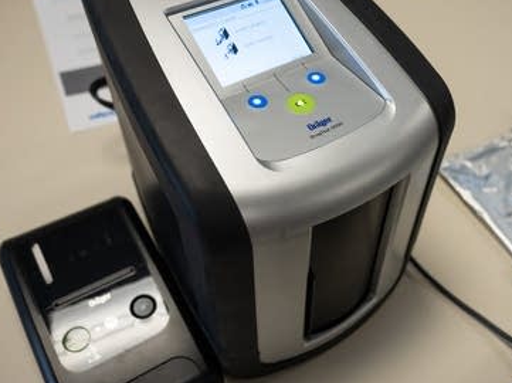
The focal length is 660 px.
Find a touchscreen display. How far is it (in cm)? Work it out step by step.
Location: (247, 37)
Endpoints: (193, 39), (301, 33)
Size in the image = √((301 - 193)² + (39 - 33)²) = 108 px
Real size ≈ 6.3 cm
Depth = focal length · real size / size in the image = 660 · 6.3 / 108 = 38.5 cm
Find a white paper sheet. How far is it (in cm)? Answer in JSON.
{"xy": [73, 57], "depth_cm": 59.3}
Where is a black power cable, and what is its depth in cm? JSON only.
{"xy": [477, 314], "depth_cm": 48.0}
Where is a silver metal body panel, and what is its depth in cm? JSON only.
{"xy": [301, 175], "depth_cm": 33.2}
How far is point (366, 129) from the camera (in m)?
0.353
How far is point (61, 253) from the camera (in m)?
0.449
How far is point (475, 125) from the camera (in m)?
0.596
